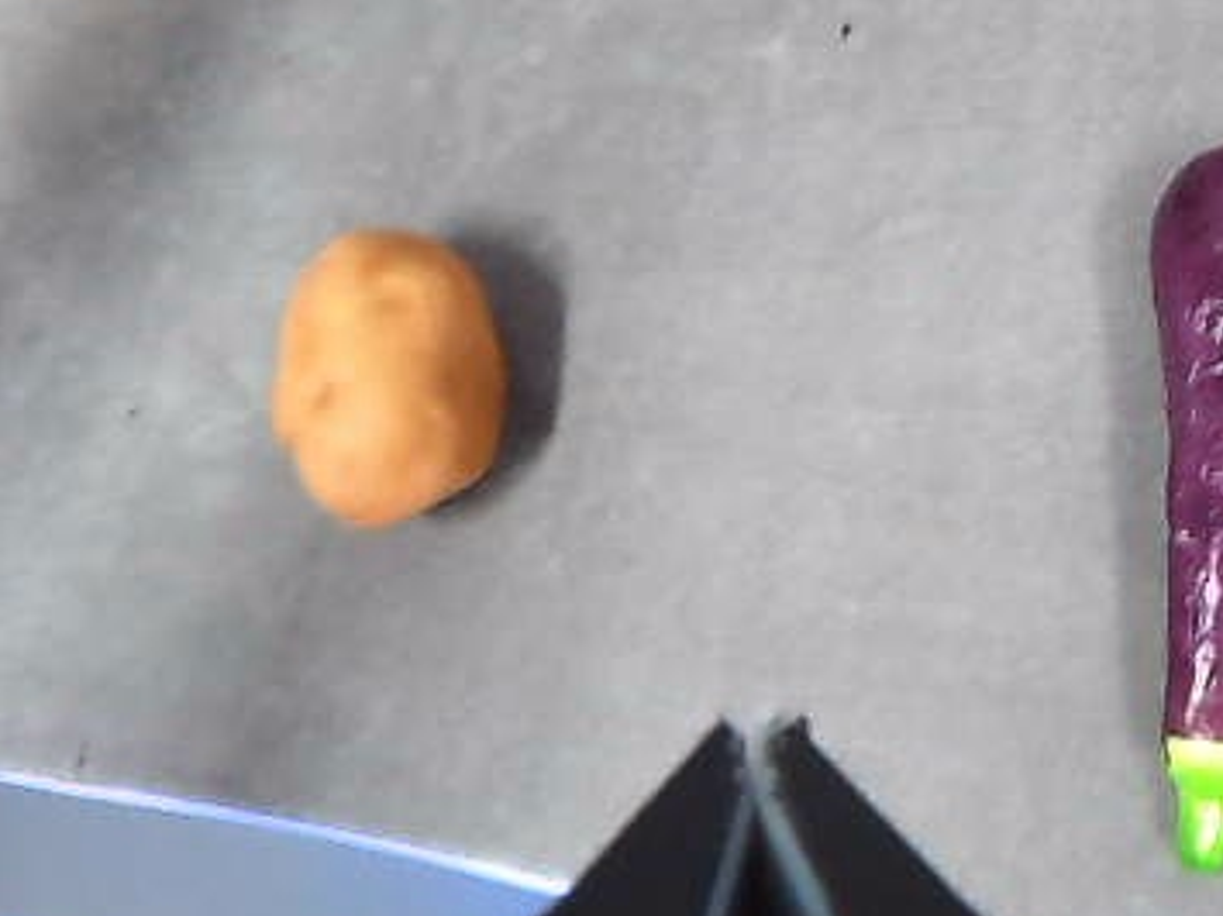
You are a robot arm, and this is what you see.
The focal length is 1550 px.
Operator: Is the orange-brown potato over 0.029 m wide? True or false?
Robot: true
Operator: Right or left: which way would the orange-brown potato need to move to be horizontally centred in the frame?
Robot: right
